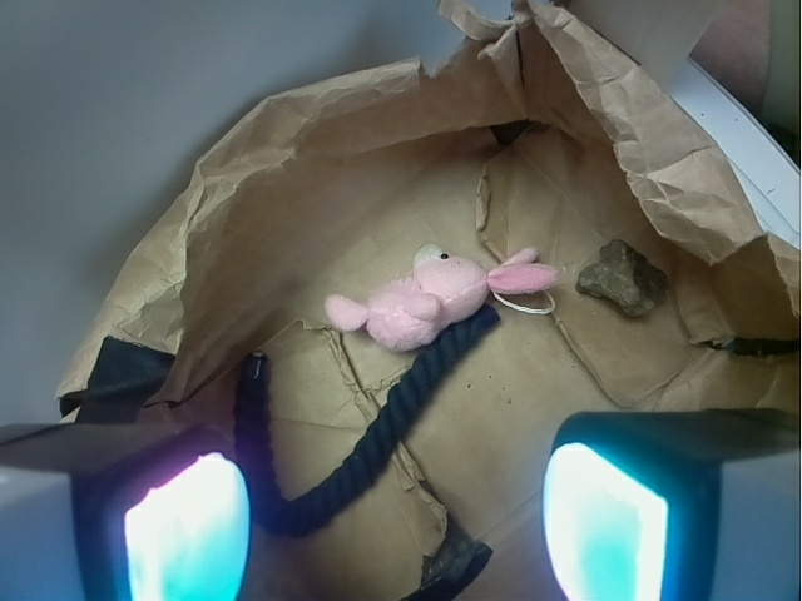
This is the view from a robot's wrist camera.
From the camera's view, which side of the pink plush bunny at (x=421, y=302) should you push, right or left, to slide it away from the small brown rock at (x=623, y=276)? right
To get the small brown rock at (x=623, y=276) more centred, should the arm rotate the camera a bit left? no
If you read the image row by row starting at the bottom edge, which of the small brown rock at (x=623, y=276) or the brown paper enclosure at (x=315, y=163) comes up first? the small brown rock
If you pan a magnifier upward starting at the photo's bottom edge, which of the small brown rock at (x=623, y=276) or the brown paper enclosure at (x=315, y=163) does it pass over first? the small brown rock
